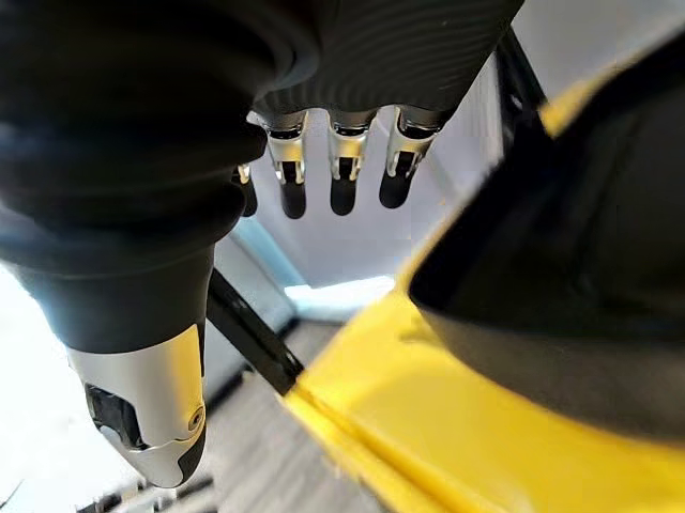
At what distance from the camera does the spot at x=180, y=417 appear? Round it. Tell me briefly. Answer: From the lens, the spot at x=180, y=417 is about 9 centimeters away.
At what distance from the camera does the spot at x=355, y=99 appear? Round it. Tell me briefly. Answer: Measured from the camera, the spot at x=355, y=99 is 8 centimeters away.
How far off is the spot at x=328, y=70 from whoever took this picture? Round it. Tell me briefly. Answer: The camera is separated from the spot at x=328, y=70 by 7 centimeters.
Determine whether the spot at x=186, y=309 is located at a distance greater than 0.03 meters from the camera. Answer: yes
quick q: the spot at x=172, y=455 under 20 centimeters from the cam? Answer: yes
